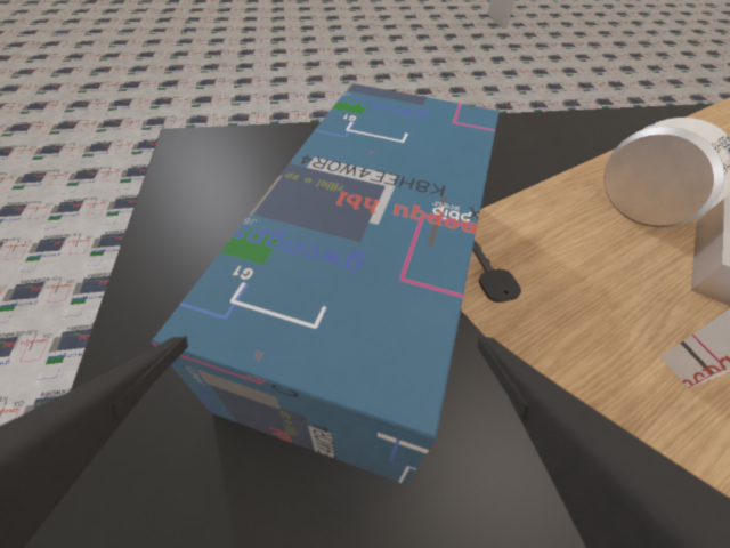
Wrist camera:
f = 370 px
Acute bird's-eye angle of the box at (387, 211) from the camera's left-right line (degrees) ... 72
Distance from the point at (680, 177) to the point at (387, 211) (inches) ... 10.0
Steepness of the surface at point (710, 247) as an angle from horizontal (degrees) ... 90
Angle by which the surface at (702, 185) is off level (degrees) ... 90
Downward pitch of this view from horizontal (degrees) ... 51
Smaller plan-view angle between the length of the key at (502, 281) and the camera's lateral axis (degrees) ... 75
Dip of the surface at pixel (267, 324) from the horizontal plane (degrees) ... 0
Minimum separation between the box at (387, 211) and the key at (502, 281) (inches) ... 0.3
